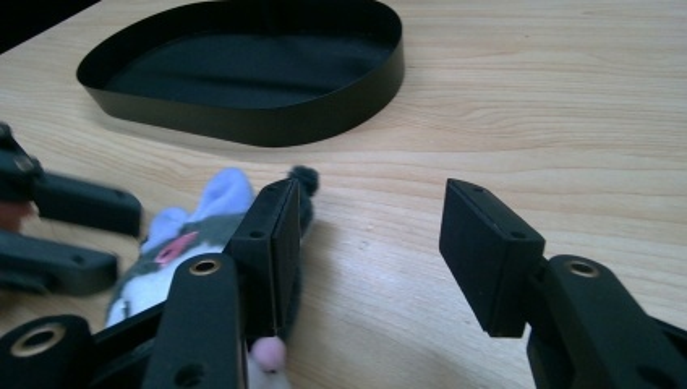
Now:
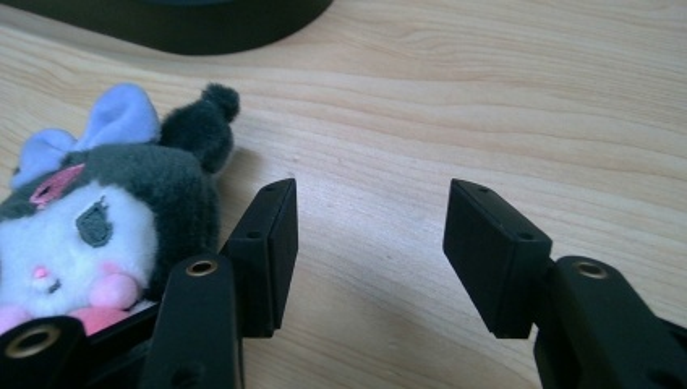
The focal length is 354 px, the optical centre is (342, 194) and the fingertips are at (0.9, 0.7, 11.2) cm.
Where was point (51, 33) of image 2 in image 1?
[174, 140]
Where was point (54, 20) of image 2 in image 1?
[175, 130]
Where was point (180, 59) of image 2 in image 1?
[269, 150]
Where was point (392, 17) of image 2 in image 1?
[452, 100]
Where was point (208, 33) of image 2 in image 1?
[292, 127]
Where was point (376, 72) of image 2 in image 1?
[441, 147]
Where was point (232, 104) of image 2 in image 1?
[313, 181]
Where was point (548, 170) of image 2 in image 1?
[638, 230]
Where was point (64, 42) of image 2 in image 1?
[182, 146]
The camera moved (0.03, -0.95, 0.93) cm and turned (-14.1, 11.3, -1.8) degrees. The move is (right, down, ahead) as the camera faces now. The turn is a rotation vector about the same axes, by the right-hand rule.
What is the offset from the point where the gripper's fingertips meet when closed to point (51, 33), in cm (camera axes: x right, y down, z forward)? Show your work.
Same point in image 1: (174, 140)
Lens distortion: small, but the parallax is too slight for a reliable depth
Depth: about 19.8 cm
Right of the camera: about -16.5 cm
Down from the camera: about -9.1 cm
Offset = (right, down, depth) - fingertips = (-16.5, -9.1, 19.8) - (0.9, 0.7, 11.2) = (-17.4, -9.8, 8.6) cm
Would the fingertips close on that exact spot? no
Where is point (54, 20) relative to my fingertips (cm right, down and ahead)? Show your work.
Same point in image 1: (175, 130)
Lens distortion: small, but the parallax is too slight for a reliable depth
Depth: about 20.1 cm
Right of the camera: about -16.6 cm
Down from the camera: about -10.0 cm
Offset = (right, down, depth) - fingertips = (-16.6, -10.0, 20.1) - (0.9, 0.7, 11.2) = (-17.5, -10.7, 8.9) cm
Would the fingertips close on that exact spot? no
